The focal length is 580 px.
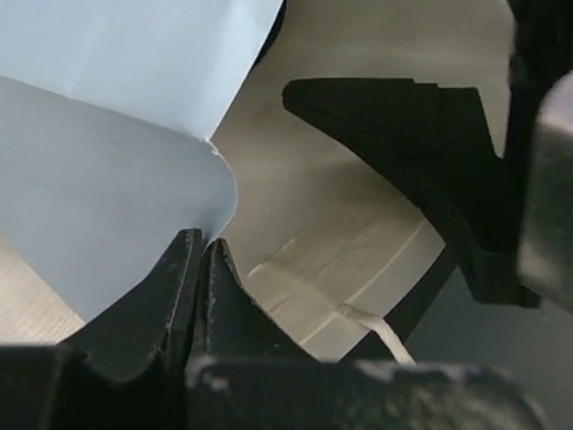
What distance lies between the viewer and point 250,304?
0.097 metres

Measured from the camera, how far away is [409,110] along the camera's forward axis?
222 millimetres

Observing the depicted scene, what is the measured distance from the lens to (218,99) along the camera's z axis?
0.409 ft

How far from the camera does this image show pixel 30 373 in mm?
32

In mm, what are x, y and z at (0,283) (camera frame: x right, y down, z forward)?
(-178, 43, 344)

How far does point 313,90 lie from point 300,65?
83mm

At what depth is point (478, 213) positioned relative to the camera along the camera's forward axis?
17.7 cm

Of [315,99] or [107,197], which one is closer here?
[107,197]

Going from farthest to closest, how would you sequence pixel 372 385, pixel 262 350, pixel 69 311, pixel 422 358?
pixel 422 358 > pixel 69 311 > pixel 262 350 > pixel 372 385

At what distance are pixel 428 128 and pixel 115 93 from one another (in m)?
0.117

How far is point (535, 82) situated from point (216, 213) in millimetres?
94

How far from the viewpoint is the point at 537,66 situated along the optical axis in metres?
0.163

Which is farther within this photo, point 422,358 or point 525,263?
point 422,358

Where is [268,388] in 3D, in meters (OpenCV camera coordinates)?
(-0.001, 0.010, 0.033)

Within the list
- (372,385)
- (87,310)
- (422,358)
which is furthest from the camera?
(422,358)

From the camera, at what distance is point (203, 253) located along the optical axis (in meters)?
0.127

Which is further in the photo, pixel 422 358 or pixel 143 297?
pixel 422 358

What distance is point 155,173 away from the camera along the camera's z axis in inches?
5.64

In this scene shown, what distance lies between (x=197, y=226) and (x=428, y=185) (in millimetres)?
84

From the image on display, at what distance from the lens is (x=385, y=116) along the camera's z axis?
0.221 meters

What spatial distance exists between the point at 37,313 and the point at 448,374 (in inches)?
14.38

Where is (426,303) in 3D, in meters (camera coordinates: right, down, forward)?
(0.123, 0.078, 0.536)

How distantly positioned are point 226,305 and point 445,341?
1.591 feet
